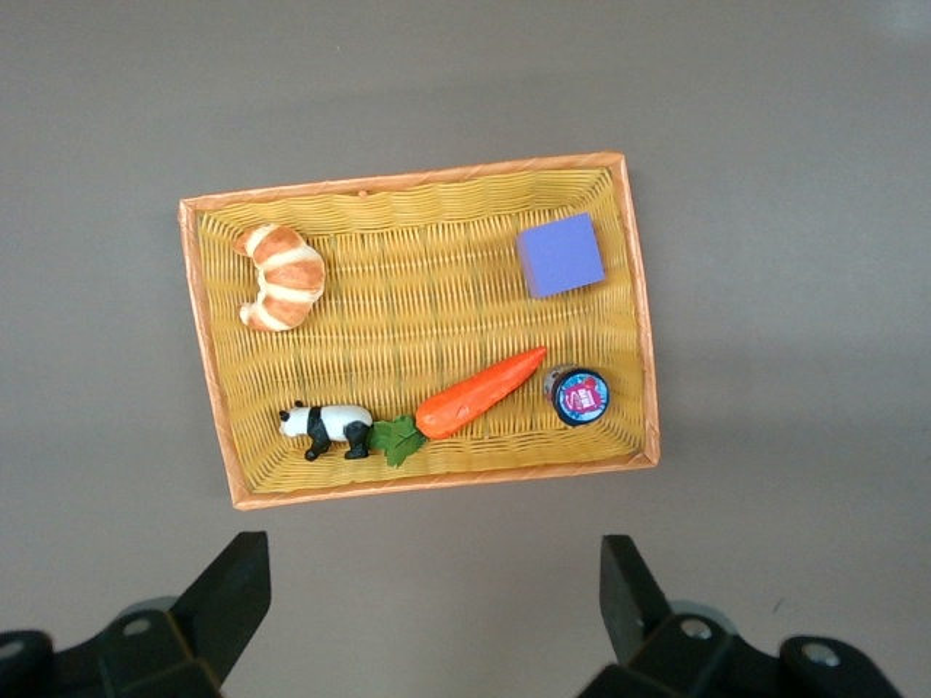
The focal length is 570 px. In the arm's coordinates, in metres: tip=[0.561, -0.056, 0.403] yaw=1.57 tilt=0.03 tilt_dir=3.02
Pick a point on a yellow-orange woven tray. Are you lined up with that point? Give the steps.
Yellow-orange woven tray: at (425, 304)
Spot straight below the gripper: (458, 400)
Gap right in the image ≈ -0.031 m
Gap up in the image ≈ 0.091 m
Image right, in the arm's axes = (cos(yaw), sin(yaw)) = (cos(1.57), sin(1.57)) = (0.001, 1.000)
Image up, in the arm's axes = (-sin(yaw), cos(yaw)) = (-1.000, 0.001)
Move = gap right * image right + gap up * image up = -0.031 * (0.001, 1.000) + 0.091 * (-1.000, 0.001) = (-0.091, -0.031) m
Goal = tip + move = (0.561, -0.056) + (-0.091, -0.031) = (0.470, -0.087) m
Length of the move = sqrt((-0.091)^2 + (-0.031)^2) = 0.096 m
Lined up (within 0.02 m)? 0.096 >= 0.02, so no
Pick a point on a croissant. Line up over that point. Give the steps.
Croissant: at (288, 265)
Spot straight below the gripper: (458, 400)
Gap right in the image ≈ -0.149 m
Gap up in the image ≈ 0.128 m
Image right, in the arm's axes = (cos(yaw), sin(yaw)) = (cos(1.57), sin(1.57)) = (0.001, 1.000)
Image up, in the arm's axes = (-sin(yaw), cos(yaw)) = (-1.000, 0.001)
Move = gap right * image right + gap up * image up = -0.149 * (0.001, 1.000) + 0.128 * (-1.000, 0.001) = (-0.128, -0.149) m
Goal = tip + move = (0.561, -0.056) + (-0.128, -0.149) = (0.433, -0.205) m
Length of the move = sqrt((-0.128)^2 + (-0.149)^2) = 0.196 m
Already lined up (within 0.02 m)? 0.196 >= 0.02, so no
